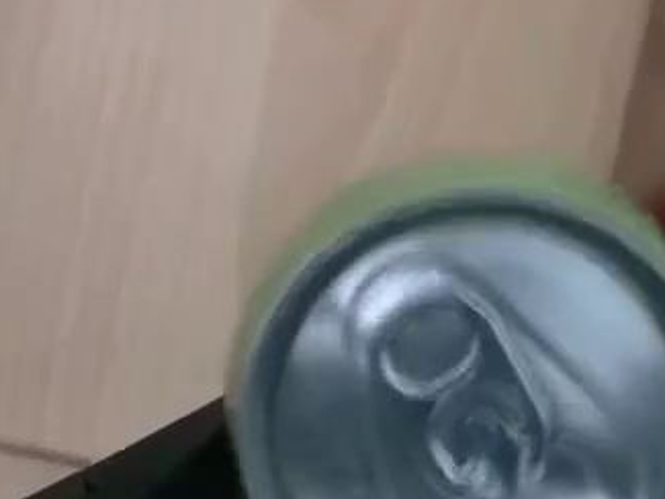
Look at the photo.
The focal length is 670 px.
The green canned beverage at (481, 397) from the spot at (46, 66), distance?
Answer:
6.9 inches
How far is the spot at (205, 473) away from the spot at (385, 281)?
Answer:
1.3 inches
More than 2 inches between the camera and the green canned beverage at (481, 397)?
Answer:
Yes
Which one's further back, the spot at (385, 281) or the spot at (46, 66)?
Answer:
The spot at (46, 66)
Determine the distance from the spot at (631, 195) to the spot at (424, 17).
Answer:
3.8 inches
